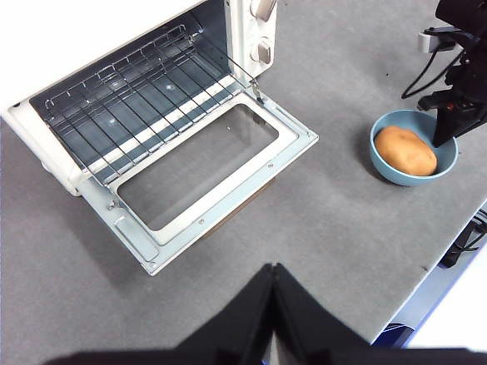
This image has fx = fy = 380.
- How much left-right adjustment before the fingers are lined up with the potato @ (405,150)? Tell me briefly.
- Looks like 18.0 centimeters to the right.
- If the gripper were to line up with the blue bowl @ (383,163), would it shift left or right? Tell me briefly.
- Looks like right.
- How far in front of the end effector tip, along its axis, is the blue bowl @ (383,163)? Tell me briefly.
- Approx. 39.8 centimeters.
